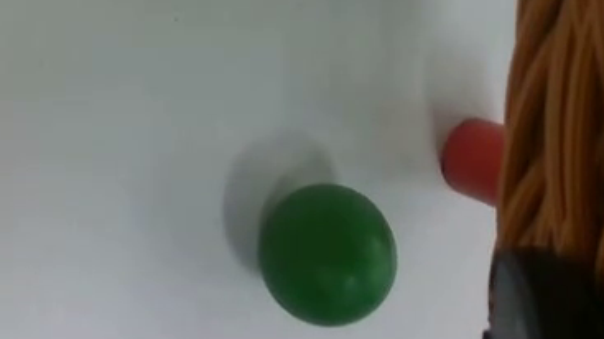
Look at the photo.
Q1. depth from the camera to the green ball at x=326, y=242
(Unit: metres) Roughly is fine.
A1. 0.31 m

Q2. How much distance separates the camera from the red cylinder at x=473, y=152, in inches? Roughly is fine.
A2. 14 in

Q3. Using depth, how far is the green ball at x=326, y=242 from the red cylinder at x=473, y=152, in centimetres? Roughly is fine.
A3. 8 cm

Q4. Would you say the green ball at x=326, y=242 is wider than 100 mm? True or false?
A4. false

